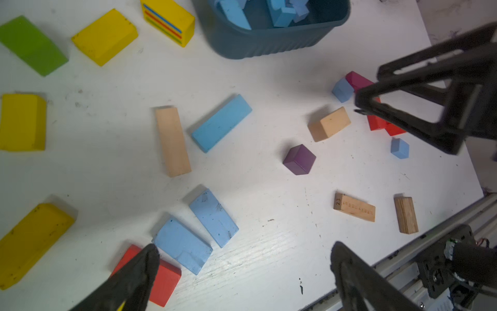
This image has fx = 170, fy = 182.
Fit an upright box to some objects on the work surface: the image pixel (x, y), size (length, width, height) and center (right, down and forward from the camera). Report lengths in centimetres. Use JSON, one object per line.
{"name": "purple cube", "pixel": [299, 160], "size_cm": [3.1, 3.1, 3.0], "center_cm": [7.1, 0.7, 25.7]}
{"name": "wooden block", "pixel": [333, 123], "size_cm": [5.9, 2.9, 3.0], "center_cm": [13.1, -4.6, 28.9]}

